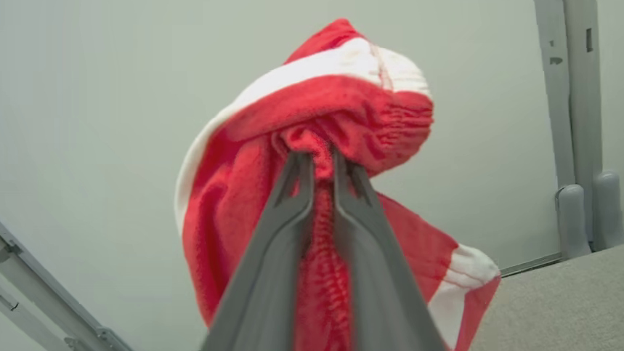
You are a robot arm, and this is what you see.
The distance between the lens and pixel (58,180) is 58 cm.
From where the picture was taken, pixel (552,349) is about 31 cm away.
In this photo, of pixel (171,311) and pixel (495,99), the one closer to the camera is pixel (495,99).
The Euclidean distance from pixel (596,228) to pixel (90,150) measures 86 cm.
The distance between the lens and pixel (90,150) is 55 cm.
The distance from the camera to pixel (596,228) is 61 cm.
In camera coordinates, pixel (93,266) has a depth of 68 cm.
